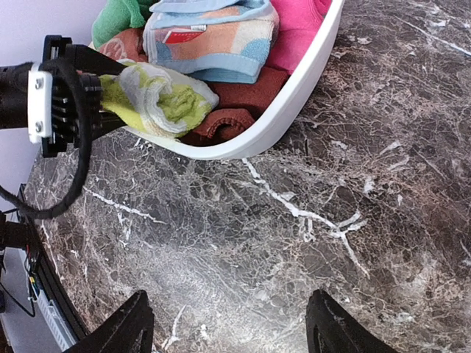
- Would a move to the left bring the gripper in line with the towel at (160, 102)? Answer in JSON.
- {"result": true}
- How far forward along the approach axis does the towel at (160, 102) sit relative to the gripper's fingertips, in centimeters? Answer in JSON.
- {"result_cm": 11.7}
